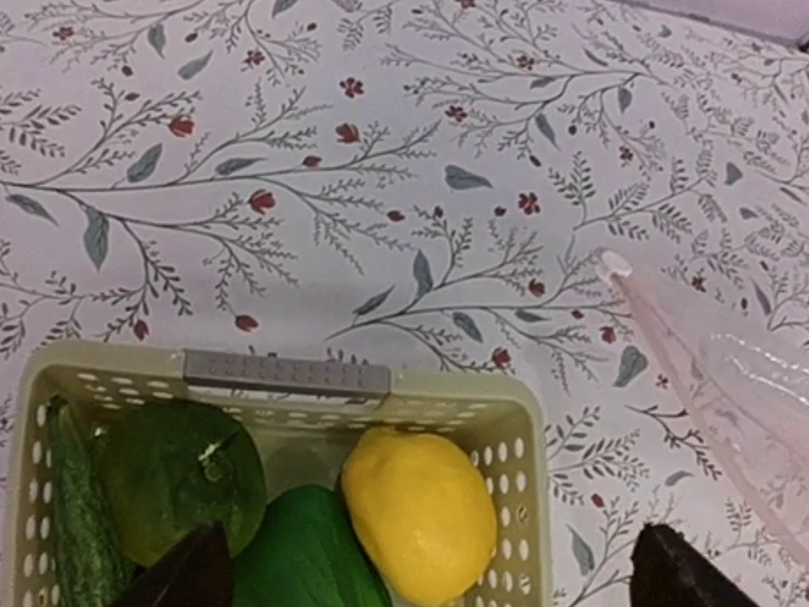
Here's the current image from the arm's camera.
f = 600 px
Along where the gripper points, the separation between its tips and the lime at (x=180, y=467) is 87 mm.
Along where the gripper points, the separation between its tips and the grey handle at (x=227, y=370) is 111 mm.
Along where the gripper points, the separation between its tips and the cucumber is 42 mm.
Along where the gripper points, the separation between its tips and the yellow lemon at (x=422, y=509) is 101 mm.
Compared with the jaws, the cucumber is off to the left.
Compared with the fingertips, the yellow lemon at (x=422, y=509) sits off to the side by 4 mm to the left.
